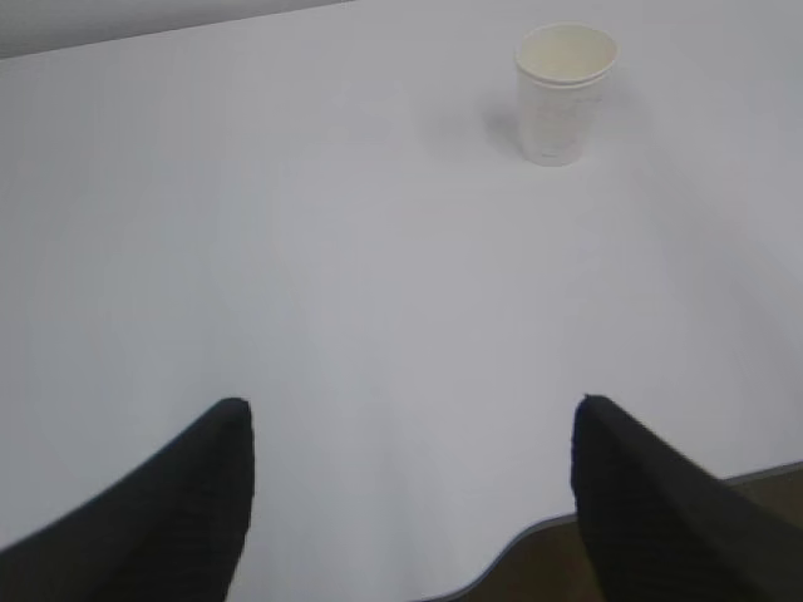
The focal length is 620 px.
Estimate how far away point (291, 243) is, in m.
0.473
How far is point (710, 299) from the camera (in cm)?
41.7
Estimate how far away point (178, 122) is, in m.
0.573
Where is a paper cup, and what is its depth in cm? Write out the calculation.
Position in the image: (565, 62)
Opposite edges: (518, 80), (595, 106)
Apparent size = sqrt((595 - 518)^2 + (106 - 80)^2) = 81 px
True size ≈ 6.1 cm
Depth = focal length * true size / apparent size = 620 * 6.1 / 81 = 46.7 cm
